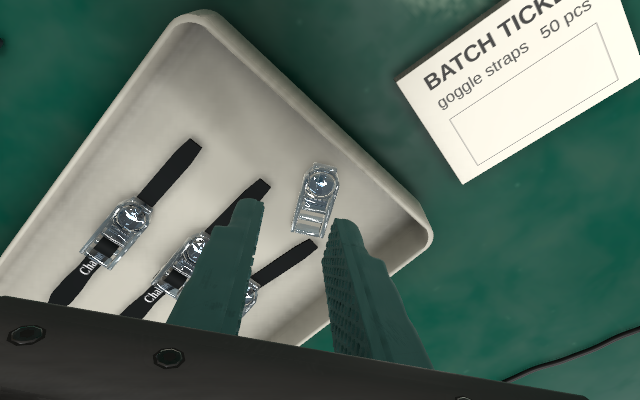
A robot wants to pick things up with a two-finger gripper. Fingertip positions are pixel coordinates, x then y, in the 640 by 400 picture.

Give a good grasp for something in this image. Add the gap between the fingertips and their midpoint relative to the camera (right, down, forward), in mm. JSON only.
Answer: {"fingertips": [[101, 192], [172, 222]], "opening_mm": 43, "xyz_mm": [-109, 5, 245]}

